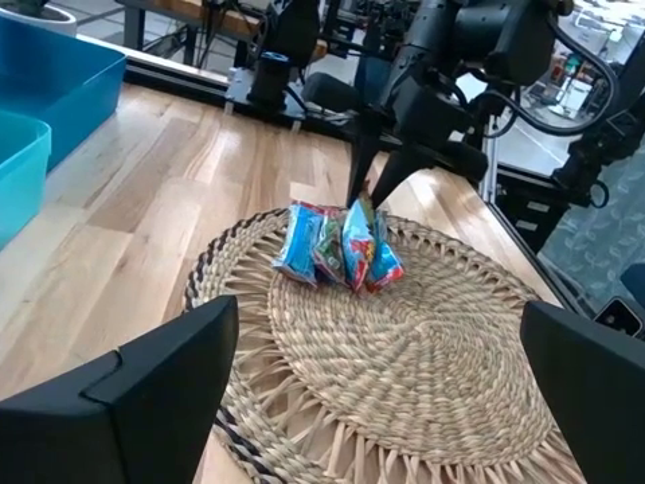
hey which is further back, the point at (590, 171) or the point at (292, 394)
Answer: The point at (590, 171)
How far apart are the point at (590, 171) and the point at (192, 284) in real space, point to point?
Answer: 0.808 m
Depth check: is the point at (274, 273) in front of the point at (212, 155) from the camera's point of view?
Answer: Yes
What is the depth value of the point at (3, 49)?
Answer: 0.544 m
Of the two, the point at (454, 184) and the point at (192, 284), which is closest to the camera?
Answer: The point at (192, 284)
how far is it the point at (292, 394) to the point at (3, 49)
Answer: 0.559 m
